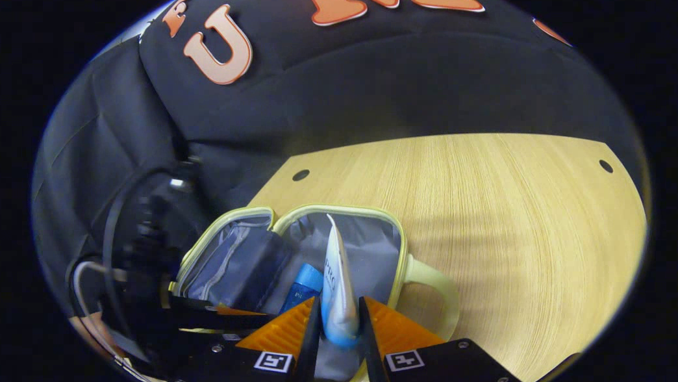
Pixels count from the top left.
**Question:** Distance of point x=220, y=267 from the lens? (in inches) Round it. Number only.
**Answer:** 13

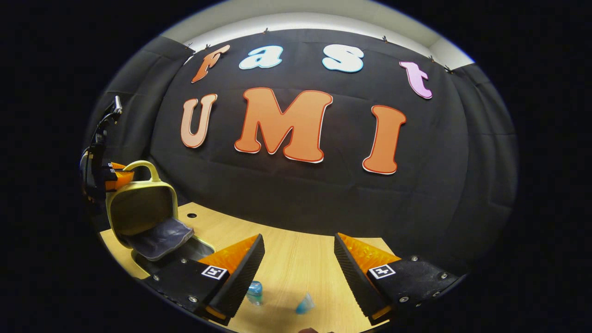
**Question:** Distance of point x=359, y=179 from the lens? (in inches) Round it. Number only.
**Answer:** 22

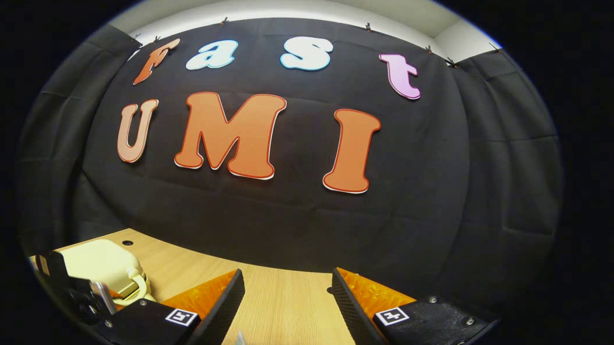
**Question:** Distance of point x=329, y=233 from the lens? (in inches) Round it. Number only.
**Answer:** 24

